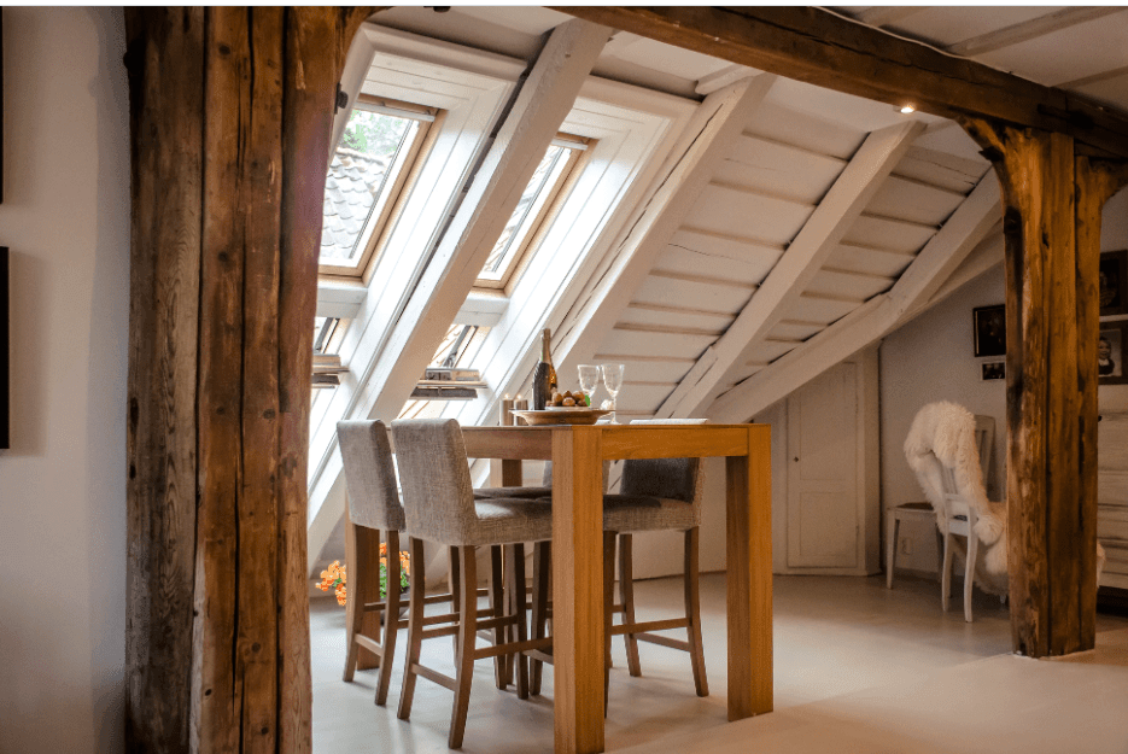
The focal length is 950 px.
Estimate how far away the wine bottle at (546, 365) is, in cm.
324.8
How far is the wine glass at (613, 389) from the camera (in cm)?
323.4
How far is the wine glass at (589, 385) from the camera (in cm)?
323.4
